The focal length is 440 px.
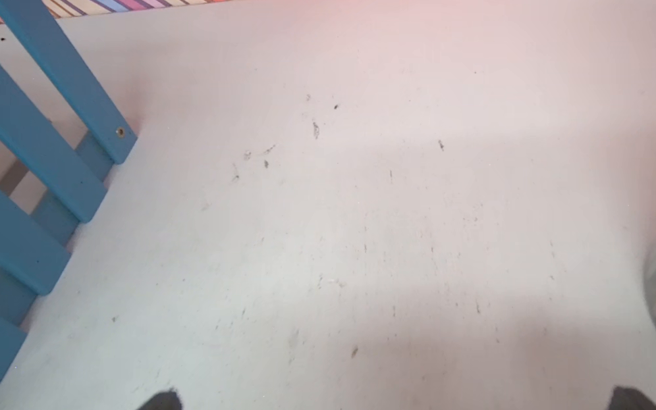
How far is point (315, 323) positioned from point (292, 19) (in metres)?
0.235

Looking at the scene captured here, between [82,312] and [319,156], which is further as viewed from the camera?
[319,156]

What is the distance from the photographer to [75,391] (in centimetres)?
19.8

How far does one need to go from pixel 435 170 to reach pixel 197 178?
128mm

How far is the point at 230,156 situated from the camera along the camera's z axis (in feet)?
0.852

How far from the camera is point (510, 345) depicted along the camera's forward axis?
16.5 cm

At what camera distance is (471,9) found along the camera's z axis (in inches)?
12.00

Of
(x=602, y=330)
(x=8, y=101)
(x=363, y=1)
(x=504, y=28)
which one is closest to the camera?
(x=602, y=330)

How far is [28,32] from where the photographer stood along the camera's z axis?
21.9 centimetres

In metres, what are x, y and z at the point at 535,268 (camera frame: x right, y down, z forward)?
(0.089, 0.025, 0.179)

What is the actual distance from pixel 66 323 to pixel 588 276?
0.223 metres

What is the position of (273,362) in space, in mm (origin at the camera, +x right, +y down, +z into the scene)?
(-19, 56, 185)

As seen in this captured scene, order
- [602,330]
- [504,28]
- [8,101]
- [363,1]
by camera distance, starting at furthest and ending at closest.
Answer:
1. [363,1]
2. [504,28]
3. [8,101]
4. [602,330]

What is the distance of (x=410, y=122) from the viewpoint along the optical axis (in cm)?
24.7

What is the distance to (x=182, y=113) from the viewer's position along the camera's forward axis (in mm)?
293

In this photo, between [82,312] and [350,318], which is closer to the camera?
[350,318]

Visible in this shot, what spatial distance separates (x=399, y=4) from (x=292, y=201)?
0.614ft

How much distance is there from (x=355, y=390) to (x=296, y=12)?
27.4cm

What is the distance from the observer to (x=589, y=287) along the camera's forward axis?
0.552ft

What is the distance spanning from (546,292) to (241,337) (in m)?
0.126

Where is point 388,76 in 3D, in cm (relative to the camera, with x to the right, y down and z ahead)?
(4.0, -7.8, 27.6)

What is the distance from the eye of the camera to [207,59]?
0.326m

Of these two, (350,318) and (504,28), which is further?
(504,28)
